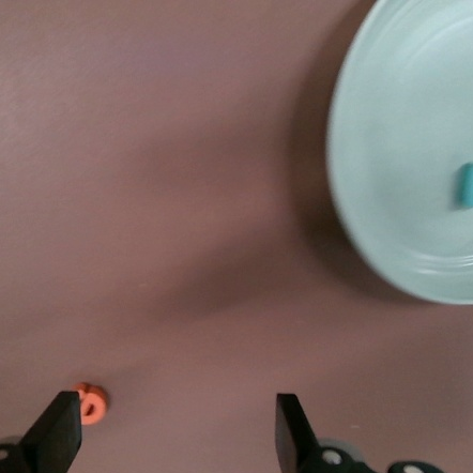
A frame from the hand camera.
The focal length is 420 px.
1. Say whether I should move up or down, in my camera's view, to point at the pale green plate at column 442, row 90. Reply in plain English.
Judging by the wrist camera, the tool tip reaches alignment with the pale green plate at column 442, row 90 by moving up.
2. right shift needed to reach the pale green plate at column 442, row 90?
Yep
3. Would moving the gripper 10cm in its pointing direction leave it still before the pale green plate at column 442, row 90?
Nope
